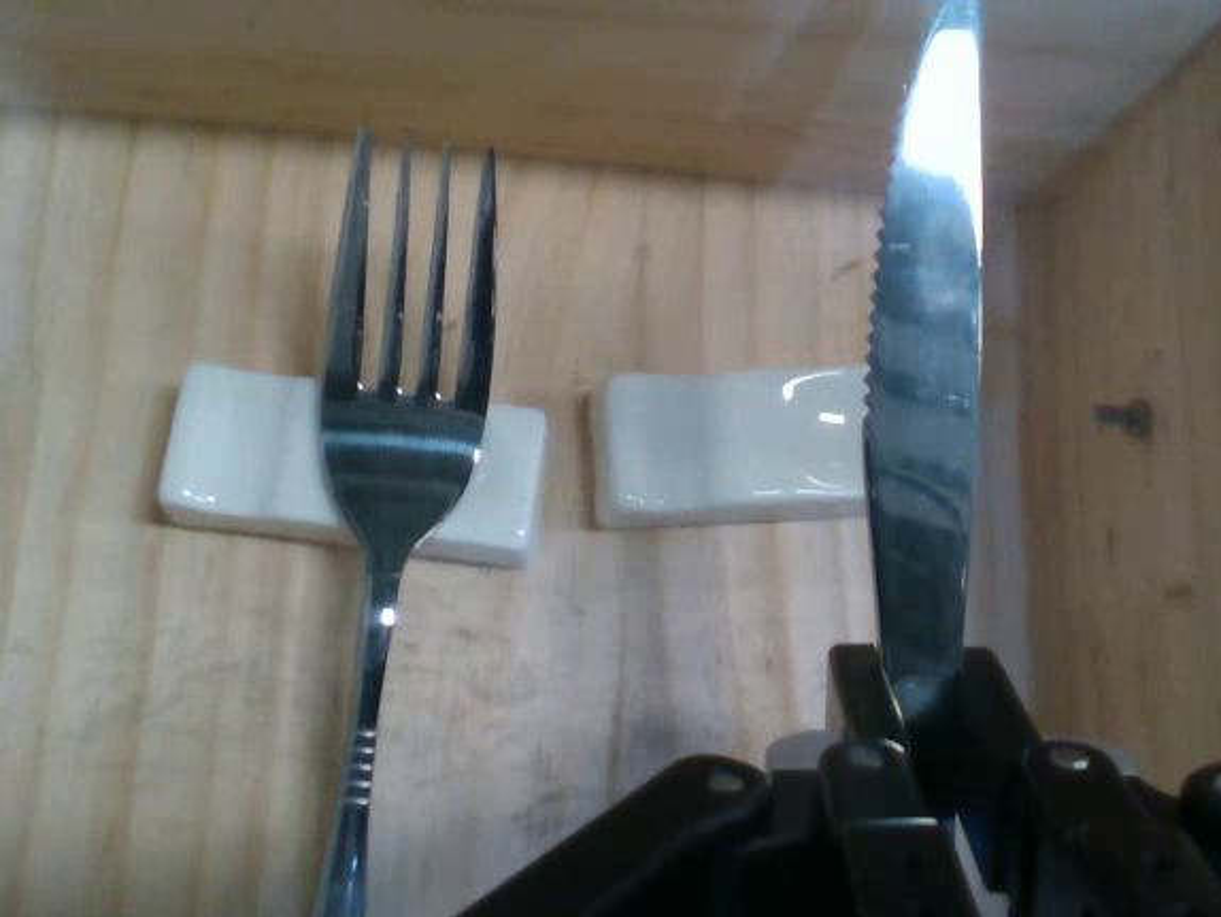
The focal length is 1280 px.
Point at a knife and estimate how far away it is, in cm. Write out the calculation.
Position in the image: (928, 424)
Edges: (870, 361), (980, 363)
Span in the image = √((980 − 870)² + (363 − 361)²) = 110 px
True span ≈ 1.4 cm
Depth = focal length × true span ÷ span in the image = 1280 × 1.4 ÷ 110 = 16.3 cm
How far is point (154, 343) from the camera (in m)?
0.277
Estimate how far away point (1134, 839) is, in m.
0.117
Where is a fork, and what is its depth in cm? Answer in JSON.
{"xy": [407, 469], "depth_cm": 25.9}
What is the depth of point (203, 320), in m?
0.280
